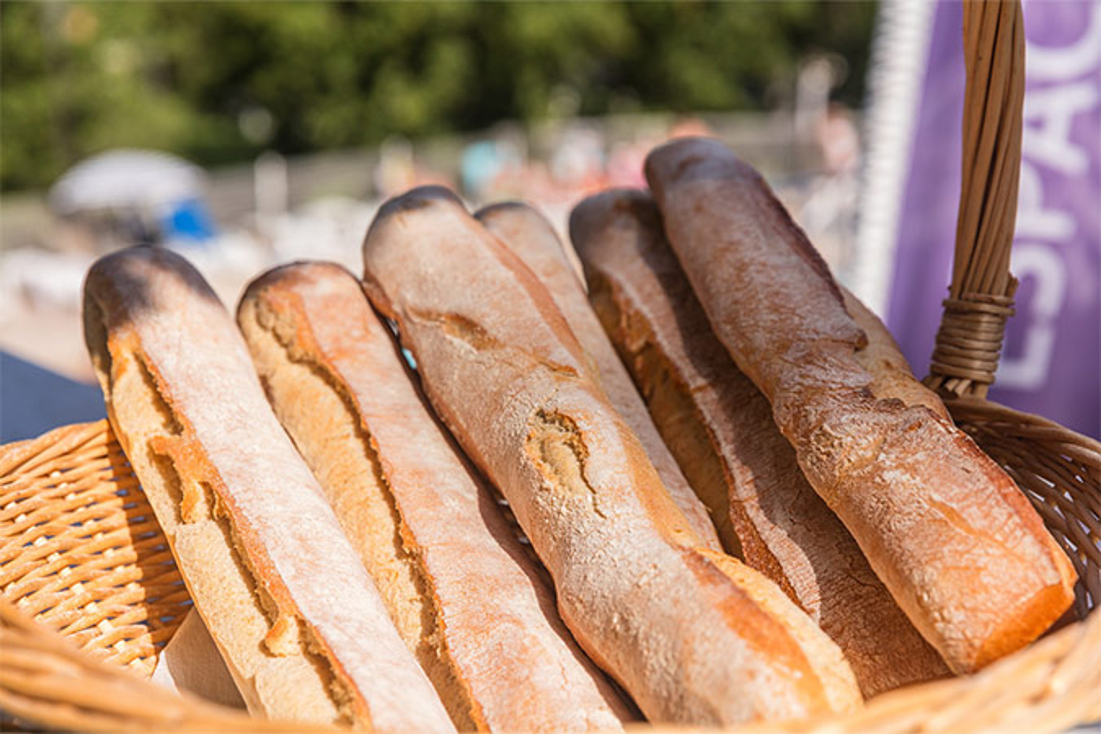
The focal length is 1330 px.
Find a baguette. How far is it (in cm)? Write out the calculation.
Pixel: (589, 481)
Opposite edges: (379, 212), (765, 716)
Apparent size = sqrt((765 - 379)**2 + (716 - 212)**2) = 635 px
Real size ~ 34.0 cm
Distance = focal length * real size / apparent size = 1330 * 34.0 / 635 = 71.2 cm
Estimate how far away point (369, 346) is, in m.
0.822
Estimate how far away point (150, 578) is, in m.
0.792
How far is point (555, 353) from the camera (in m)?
0.765
